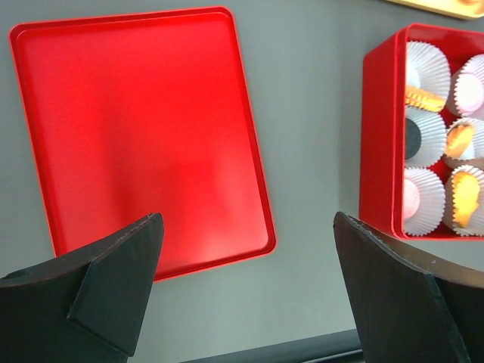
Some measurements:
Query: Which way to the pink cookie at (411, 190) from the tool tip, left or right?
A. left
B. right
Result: B
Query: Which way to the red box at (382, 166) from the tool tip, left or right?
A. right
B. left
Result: A
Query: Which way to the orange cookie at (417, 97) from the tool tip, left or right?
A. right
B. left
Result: A
